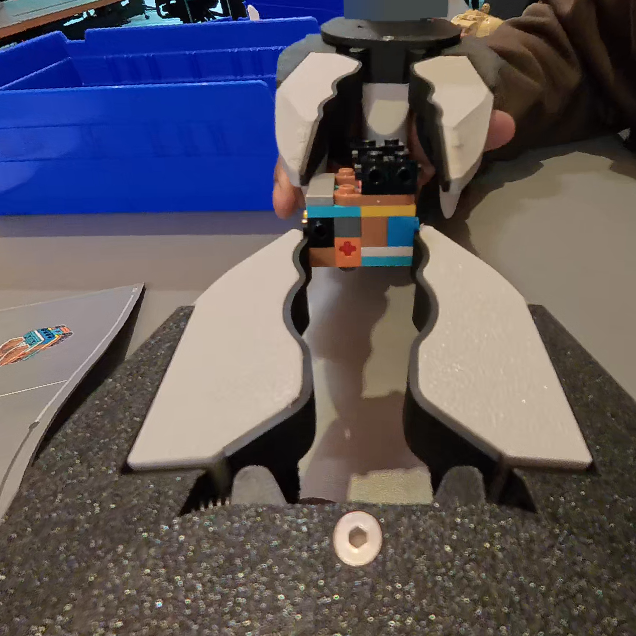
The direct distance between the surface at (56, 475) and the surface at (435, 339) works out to 0.07 m.
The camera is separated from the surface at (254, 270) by 0.11 m.
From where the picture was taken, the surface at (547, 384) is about 0.07 m away.
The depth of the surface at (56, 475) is 0.07 m.
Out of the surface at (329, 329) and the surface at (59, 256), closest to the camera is the surface at (329, 329).
